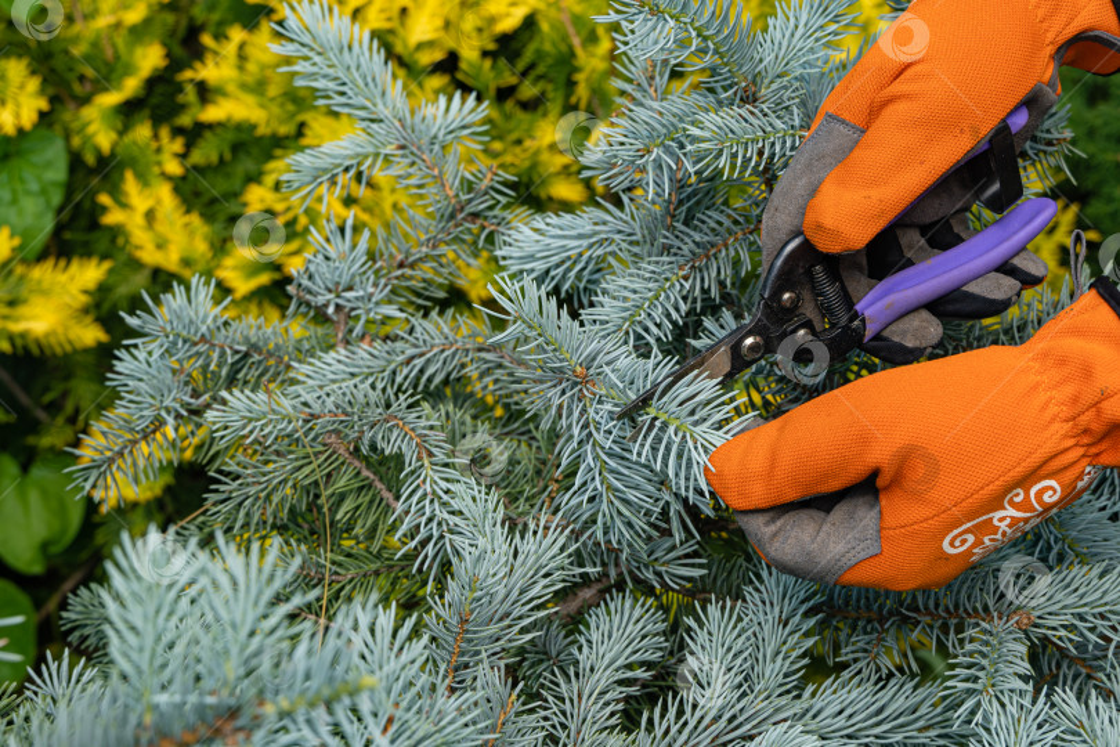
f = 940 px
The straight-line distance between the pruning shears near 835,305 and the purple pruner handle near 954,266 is 1.9 in.
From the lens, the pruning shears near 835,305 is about 15.1 in away.
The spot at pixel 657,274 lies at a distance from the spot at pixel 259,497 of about 8.1 in.
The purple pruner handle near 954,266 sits 14.8 in from the camera.
